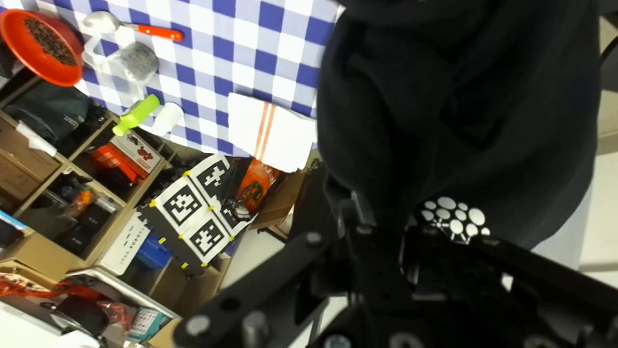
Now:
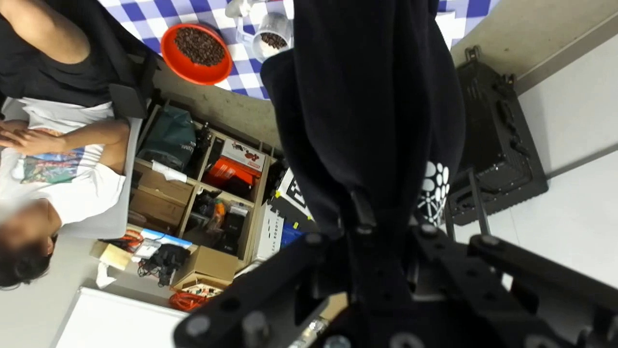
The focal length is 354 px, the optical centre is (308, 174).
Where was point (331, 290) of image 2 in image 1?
on the gripper
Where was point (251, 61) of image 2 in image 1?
[113, 77]
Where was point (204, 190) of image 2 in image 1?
[73, 172]
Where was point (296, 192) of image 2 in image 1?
[175, 208]
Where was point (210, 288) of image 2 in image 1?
[29, 281]
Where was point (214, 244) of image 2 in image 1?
[60, 233]
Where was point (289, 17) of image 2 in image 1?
[160, 56]
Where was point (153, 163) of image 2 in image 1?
[20, 124]
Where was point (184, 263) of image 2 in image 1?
[11, 244]
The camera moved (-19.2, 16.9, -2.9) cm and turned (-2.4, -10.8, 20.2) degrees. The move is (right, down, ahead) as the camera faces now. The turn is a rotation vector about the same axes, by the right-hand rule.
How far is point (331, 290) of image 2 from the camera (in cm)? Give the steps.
Match in image 1: it moves with the camera, so can't triangulate
Estimated depth ≈ 12.2 cm
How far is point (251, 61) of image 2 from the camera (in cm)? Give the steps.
Match in image 1: (113, 77)
Lens distortion: small
With the camera's turn undone = (113, 77) rotated by (2.4, 10.8, -20.2) degrees = (169, 127)
Parallax in x = 169 - 251 = -82 px
Pixels from centre = 169 - 308 = -139 px
Depth = (focal length · move right - pixels from centre · move ahead) / parallax = (354 · (-19.2) - (-139) · (-2.9)) / (-82) = (-6796.8 - 403.1) / (-82) = -7199.9 / (-82) = 87.8 cm
